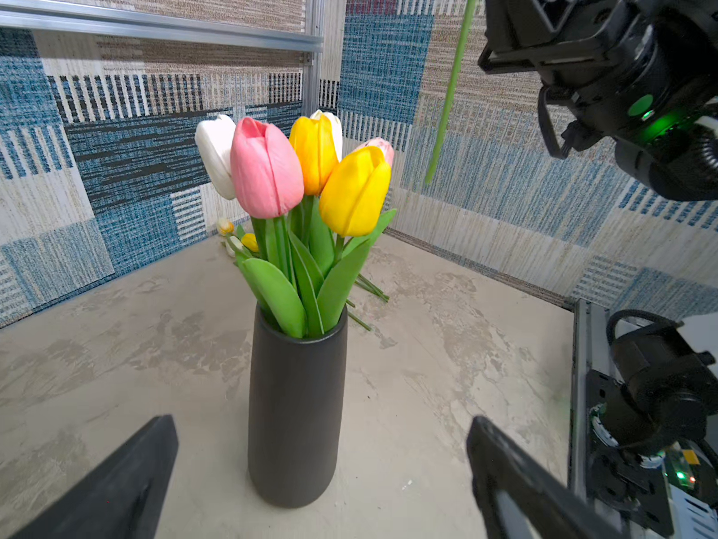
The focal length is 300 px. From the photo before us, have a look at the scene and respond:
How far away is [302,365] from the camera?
206 mm

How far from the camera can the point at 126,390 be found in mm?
360

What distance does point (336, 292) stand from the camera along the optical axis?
0.624 feet

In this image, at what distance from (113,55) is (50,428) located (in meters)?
0.502

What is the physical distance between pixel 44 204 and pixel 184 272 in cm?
23.3

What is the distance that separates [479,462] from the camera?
97mm

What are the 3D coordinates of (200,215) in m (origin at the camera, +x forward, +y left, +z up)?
(0.660, 0.374, 0.118)

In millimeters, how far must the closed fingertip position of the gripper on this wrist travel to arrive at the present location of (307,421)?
159

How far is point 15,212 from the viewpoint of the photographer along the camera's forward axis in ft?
1.253

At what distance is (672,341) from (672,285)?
1.099ft

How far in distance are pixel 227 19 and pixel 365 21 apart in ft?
0.997

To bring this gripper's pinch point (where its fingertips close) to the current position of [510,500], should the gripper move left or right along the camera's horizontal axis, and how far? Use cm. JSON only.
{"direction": "right", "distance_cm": 5.3}

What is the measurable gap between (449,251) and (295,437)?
647 millimetres

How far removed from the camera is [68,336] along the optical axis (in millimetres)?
401

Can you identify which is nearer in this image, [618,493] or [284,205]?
[284,205]

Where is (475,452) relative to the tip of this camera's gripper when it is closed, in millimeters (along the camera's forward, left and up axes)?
(5, -49, -4)

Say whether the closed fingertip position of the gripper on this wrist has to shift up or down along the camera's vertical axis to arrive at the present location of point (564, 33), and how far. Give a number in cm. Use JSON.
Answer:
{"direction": "up", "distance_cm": 18.0}

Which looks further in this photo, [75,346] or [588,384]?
[588,384]

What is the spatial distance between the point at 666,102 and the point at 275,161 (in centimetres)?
30.4

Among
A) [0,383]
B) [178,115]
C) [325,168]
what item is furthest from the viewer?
[178,115]

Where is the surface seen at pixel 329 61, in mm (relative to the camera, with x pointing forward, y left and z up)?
(753, 80, 496)

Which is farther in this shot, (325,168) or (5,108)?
(5,108)

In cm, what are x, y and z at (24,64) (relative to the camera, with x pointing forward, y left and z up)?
(33.7, 44.8, 25.8)

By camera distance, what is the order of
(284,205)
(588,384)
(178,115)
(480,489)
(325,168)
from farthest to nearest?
1. (178,115)
2. (588,384)
3. (325,168)
4. (284,205)
5. (480,489)

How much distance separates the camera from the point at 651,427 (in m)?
0.380

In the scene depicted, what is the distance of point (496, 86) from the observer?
2.005 ft

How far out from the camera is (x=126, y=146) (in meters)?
0.481
